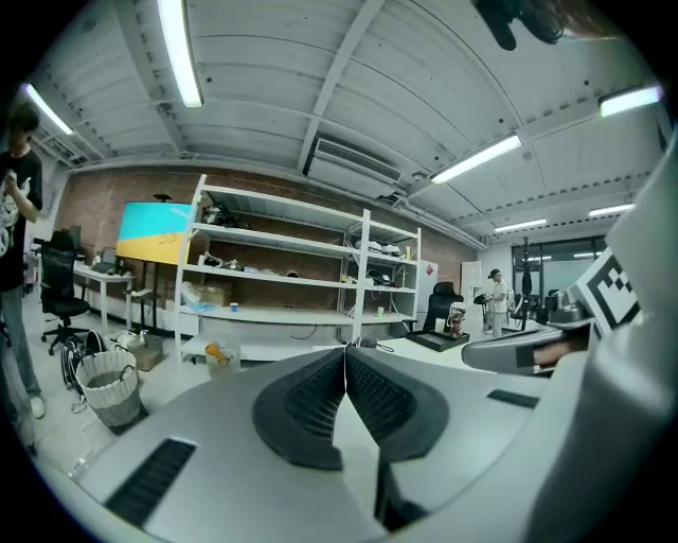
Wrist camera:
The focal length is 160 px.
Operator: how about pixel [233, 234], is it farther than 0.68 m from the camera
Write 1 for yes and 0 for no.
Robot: 1
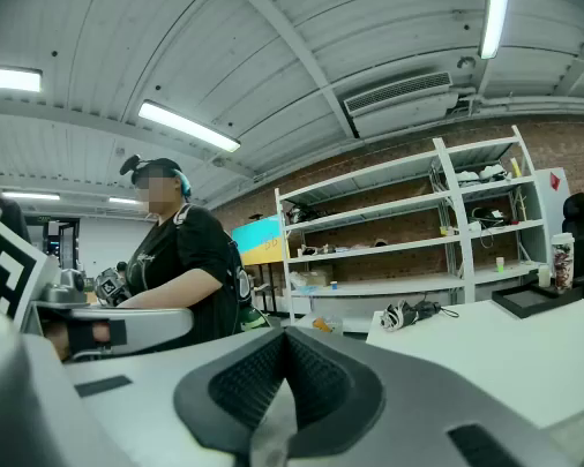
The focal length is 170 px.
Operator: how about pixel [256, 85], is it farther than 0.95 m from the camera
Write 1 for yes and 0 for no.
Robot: 1
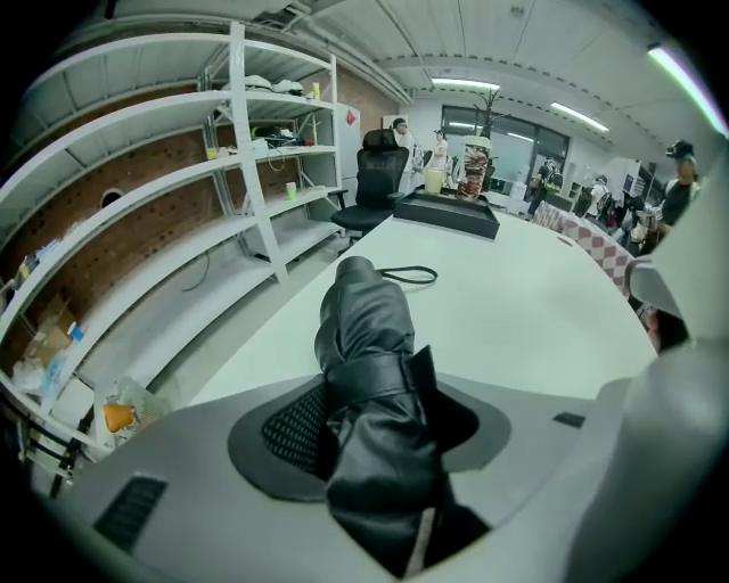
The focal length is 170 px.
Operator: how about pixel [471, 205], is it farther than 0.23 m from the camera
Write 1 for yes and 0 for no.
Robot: 1
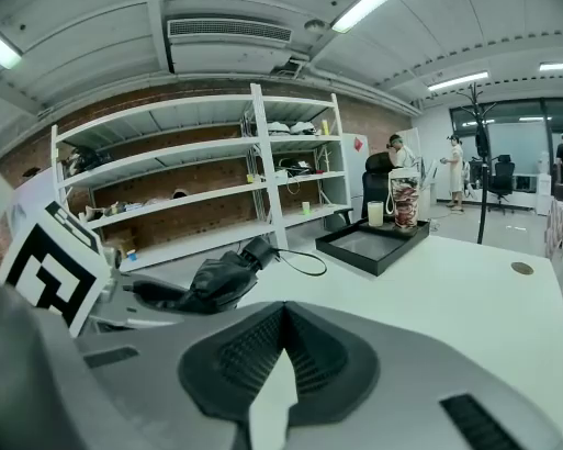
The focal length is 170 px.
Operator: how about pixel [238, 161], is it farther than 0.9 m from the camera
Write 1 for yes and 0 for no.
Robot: 1
